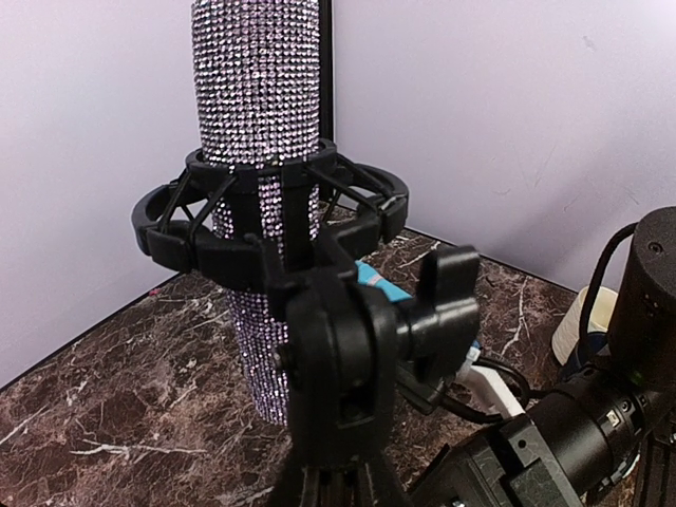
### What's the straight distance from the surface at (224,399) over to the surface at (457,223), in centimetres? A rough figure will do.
Approximately 54 centimetres.

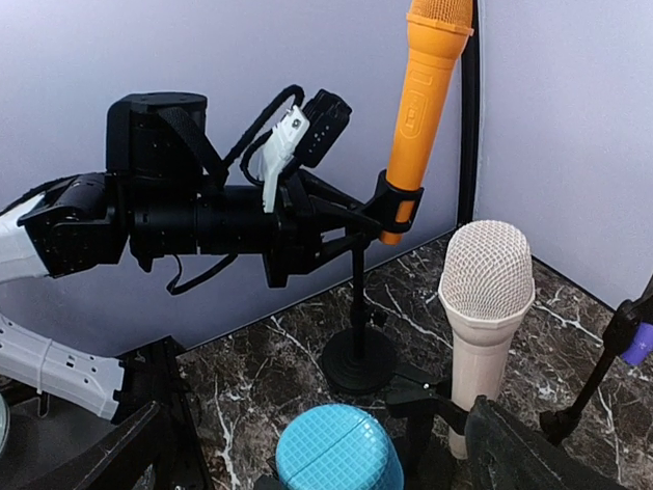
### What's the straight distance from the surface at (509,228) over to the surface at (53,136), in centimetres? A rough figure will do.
Approximately 53 centimetres.

